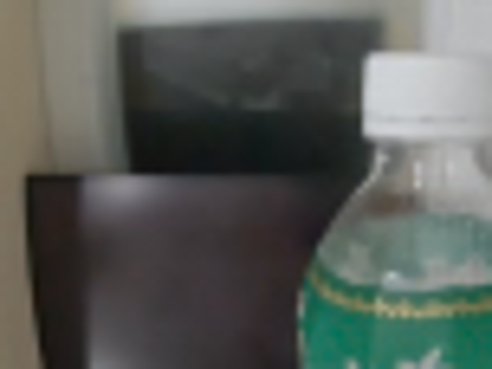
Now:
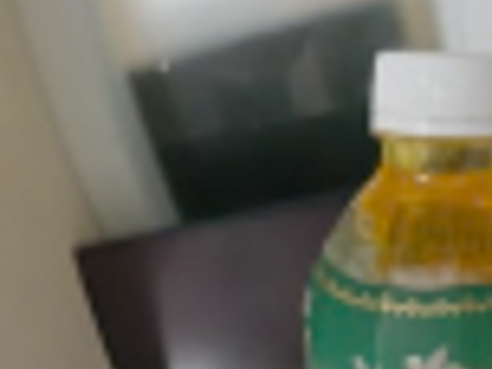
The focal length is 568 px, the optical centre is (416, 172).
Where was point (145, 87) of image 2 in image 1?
[128, 45]
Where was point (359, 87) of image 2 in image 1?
[335, 85]
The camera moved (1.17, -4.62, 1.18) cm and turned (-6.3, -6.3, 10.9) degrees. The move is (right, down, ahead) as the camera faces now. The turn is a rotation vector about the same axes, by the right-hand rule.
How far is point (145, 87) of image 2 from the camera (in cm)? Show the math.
Same point in image 1: (128, 45)
Lens distortion: too large to triangulate
Depth: about 41.7 cm
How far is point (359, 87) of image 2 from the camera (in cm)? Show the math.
Same point in image 1: (335, 85)
Lens distortion: small
With the camera's turn undone = (335, 85) rotated by (6.3, 6.3, -10.9) degrees = (376, 33)
Shift in y = 33 - 87 = -54 px
Pixels from centre = 33 - 172 = -139 px
Depth = (focal length * move down - pixels from centre * move ahead) / shift = (568 * (-4.62) - (-139) * 1.18) / (-54) = (-2624.16 - (-164.02)) / (-54) = -2460.14 / (-54) = 45.6 cm
